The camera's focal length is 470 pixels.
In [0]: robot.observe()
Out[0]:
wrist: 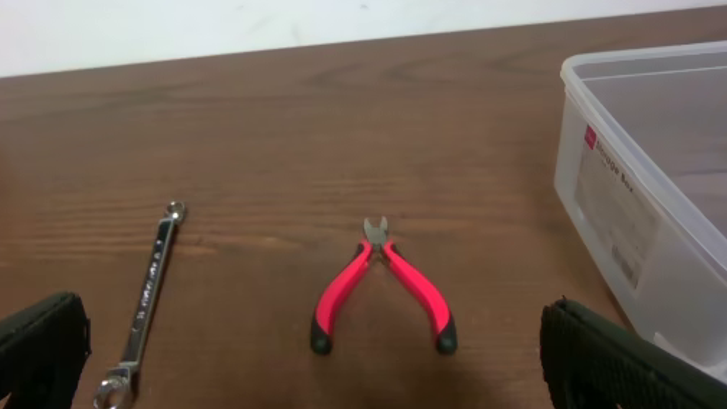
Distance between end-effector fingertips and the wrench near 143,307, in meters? 0.239m
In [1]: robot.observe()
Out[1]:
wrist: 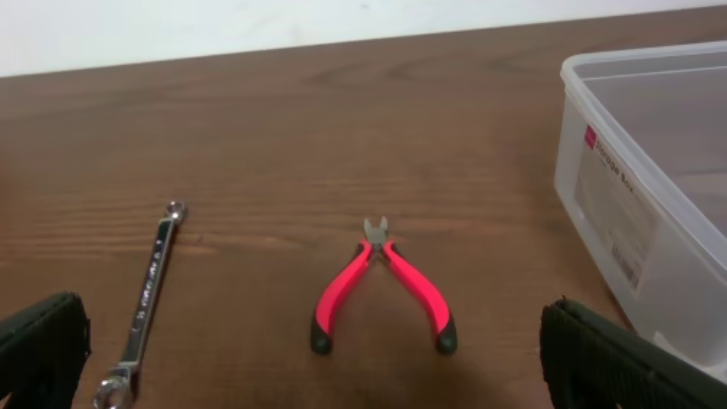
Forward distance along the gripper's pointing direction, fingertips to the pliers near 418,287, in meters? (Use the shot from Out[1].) 0.144m
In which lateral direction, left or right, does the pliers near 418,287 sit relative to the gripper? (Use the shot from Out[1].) right
